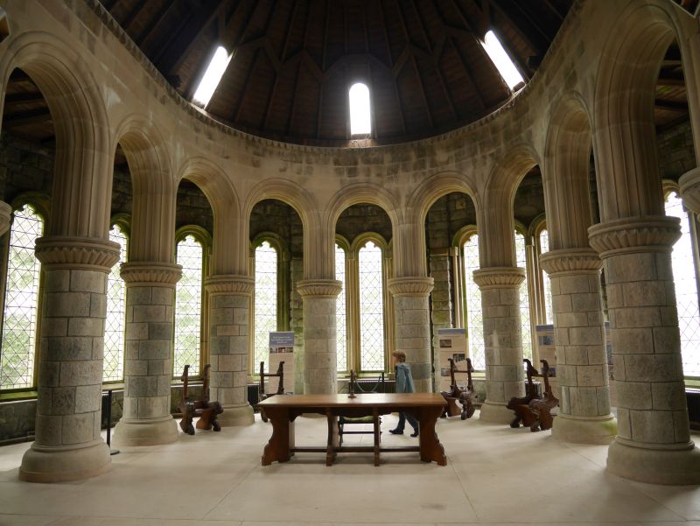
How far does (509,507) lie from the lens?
5.54 metres

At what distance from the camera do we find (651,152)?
697 cm

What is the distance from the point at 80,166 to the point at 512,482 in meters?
7.18

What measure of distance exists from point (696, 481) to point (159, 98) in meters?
10.1

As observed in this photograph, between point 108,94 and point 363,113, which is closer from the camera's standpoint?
point 108,94

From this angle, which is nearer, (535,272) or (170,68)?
(170,68)

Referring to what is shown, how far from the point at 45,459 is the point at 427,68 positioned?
36.5 feet

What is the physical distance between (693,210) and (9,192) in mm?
12166

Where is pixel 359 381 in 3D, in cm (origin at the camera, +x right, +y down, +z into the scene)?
(25, 328, 1482)

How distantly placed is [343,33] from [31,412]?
35.8 feet

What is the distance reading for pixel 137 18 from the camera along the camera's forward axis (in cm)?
932

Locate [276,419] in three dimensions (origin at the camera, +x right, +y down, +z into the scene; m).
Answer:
(-1.06, 2.24, 7.64)

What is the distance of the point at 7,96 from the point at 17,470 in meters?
6.61

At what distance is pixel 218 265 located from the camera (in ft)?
38.7

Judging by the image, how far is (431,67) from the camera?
42.4 ft

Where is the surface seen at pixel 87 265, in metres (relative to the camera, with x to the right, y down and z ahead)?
(-3.65, 0.04, 7.45)

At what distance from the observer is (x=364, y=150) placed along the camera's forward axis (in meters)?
13.3

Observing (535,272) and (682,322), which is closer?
(682,322)

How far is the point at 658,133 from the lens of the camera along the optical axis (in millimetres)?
12289

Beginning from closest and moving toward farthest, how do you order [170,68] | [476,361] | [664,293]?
[664,293] → [170,68] → [476,361]

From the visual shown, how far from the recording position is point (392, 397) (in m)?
7.77

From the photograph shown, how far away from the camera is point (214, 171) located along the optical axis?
11.8 metres

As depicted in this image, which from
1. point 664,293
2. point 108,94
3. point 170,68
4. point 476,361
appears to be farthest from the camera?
point 476,361
